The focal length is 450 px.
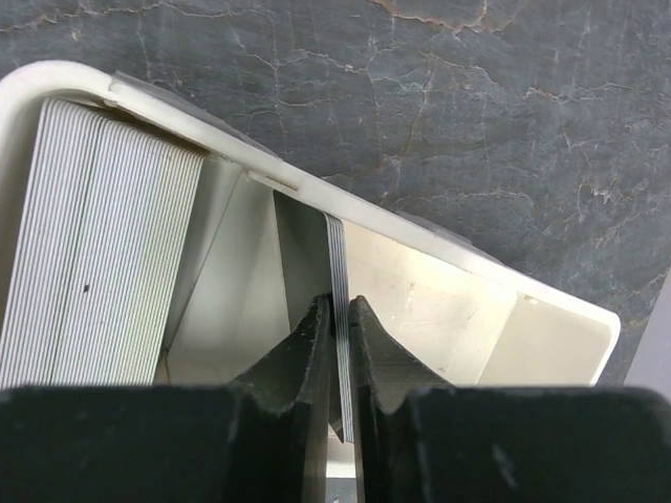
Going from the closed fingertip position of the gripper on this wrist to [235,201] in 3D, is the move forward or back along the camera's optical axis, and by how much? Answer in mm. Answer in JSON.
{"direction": "forward", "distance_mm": 28}

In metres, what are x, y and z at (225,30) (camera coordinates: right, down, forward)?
(-0.039, -0.079, 0.162)

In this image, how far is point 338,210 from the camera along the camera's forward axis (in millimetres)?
130

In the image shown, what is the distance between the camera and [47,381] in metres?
0.118

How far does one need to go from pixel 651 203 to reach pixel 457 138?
20.1cm

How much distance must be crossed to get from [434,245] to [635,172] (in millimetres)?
240

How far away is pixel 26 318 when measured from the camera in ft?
0.366

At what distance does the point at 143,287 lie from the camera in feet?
0.402

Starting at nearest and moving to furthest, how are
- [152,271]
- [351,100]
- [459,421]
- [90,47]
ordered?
[459,421], [152,271], [90,47], [351,100]

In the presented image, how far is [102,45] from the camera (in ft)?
0.482

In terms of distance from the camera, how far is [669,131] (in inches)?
12.22

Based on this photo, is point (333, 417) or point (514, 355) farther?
point (514, 355)

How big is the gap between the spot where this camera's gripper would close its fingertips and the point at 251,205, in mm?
59

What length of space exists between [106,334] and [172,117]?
6.0cm

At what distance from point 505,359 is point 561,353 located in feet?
0.116

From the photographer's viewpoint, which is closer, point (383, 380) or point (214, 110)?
point (383, 380)

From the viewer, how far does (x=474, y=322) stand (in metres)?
0.262

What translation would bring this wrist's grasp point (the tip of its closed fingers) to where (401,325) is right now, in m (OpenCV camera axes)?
(0.033, 0.021, 0.086)

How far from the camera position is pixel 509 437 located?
3.1 cm

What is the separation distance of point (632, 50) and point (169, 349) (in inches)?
12.06

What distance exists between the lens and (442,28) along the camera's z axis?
0.666ft

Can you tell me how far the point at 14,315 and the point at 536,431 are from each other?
12.1 cm

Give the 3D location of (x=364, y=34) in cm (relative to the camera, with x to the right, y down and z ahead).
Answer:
(1.2, -9.0, 18.7)

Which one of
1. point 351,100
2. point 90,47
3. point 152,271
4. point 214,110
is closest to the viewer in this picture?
point 152,271

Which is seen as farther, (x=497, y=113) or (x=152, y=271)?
(x=497, y=113)

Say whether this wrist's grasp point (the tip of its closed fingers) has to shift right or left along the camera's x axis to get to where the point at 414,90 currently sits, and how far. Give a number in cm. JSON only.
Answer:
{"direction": "right", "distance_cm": 3.5}

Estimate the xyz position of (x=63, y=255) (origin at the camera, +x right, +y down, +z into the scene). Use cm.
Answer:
(-6.6, 0.1, 11.1)
